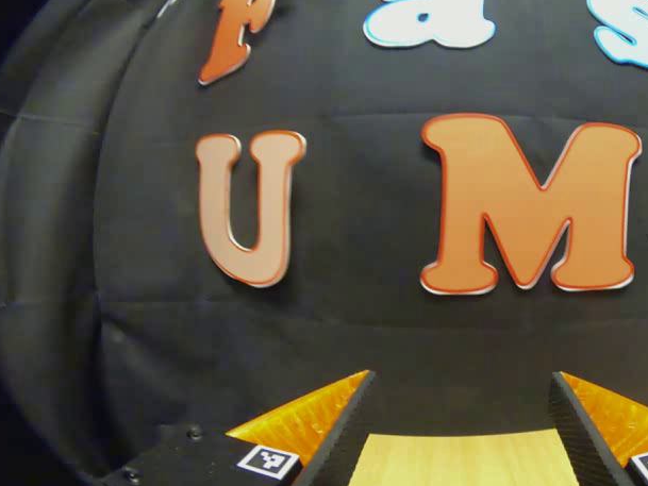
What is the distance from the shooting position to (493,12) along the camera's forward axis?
445 millimetres

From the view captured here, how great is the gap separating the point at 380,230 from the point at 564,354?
42.1 centimetres

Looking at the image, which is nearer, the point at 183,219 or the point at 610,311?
the point at 610,311

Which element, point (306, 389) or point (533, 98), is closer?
point (533, 98)

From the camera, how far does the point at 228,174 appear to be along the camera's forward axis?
68.8 centimetres

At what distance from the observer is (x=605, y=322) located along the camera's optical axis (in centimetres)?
42.7

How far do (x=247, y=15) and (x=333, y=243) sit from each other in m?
0.677

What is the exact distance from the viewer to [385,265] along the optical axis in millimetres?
562

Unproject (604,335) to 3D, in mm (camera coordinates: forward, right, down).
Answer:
(431, 476, 203)

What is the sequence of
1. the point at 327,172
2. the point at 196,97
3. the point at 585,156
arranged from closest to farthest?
the point at 585,156
the point at 327,172
the point at 196,97

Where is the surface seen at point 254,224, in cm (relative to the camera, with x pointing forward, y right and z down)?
(67.1, -14.0, -3.8)

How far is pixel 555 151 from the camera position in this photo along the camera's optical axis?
0.432 metres

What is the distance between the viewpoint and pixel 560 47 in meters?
0.407

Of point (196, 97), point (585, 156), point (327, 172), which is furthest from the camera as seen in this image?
point (196, 97)

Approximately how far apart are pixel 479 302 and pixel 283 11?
82.4 centimetres

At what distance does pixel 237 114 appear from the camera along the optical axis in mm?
673

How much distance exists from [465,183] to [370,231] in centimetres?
17.8

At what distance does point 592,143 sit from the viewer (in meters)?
0.398

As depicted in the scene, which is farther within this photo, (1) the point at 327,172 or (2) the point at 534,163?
(1) the point at 327,172

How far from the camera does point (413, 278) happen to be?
549 millimetres

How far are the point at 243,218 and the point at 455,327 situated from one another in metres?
0.466

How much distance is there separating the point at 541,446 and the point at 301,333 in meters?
0.551

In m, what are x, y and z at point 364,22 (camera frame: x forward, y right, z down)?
(0.549, 0.028, -0.486)
